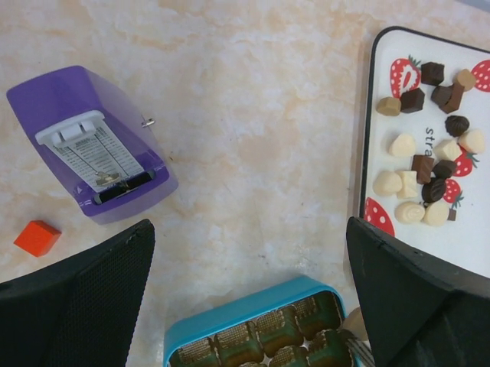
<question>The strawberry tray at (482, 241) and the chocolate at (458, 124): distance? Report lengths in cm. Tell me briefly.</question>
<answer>~16.2 cm</answer>
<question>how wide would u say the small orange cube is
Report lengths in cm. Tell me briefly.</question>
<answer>I'd put it at 2.9 cm.</answer>
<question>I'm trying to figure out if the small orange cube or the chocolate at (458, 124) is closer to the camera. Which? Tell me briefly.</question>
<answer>Pretty sure it's the small orange cube.</answer>
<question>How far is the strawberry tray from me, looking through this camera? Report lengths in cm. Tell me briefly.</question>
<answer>44.4 cm, roughly.</answer>
